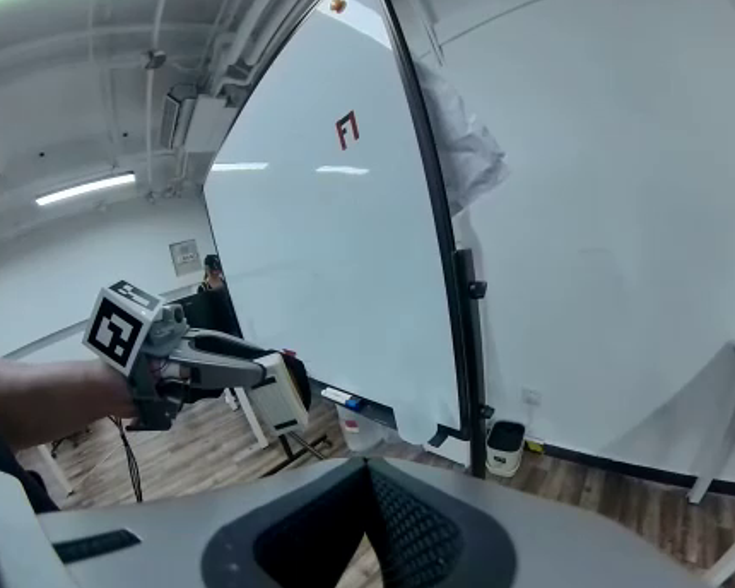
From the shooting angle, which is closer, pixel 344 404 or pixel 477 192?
pixel 477 192

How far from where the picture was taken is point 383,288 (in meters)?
0.471

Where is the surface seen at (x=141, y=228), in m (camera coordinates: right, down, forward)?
(-3.774, -1.247, 3.535)

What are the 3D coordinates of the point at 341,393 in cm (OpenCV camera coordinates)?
(-7.1, 26.7, 65.2)

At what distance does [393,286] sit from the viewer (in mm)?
452

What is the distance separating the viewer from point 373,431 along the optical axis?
1572 millimetres

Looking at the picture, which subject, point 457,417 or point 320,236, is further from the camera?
point 320,236

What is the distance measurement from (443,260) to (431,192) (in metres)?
0.099

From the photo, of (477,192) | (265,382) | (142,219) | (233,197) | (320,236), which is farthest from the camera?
(142,219)

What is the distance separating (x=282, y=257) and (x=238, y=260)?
41.4cm

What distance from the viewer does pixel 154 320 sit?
0.220m

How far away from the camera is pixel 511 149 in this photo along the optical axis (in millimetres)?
987

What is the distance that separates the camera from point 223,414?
2.354 m

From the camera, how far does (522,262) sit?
1.079m

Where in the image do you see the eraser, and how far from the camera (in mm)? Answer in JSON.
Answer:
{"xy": [281, 393], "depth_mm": 281}

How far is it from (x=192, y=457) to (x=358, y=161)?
2517 millimetres

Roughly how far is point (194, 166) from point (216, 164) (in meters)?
3.448

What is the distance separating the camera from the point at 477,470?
400mm
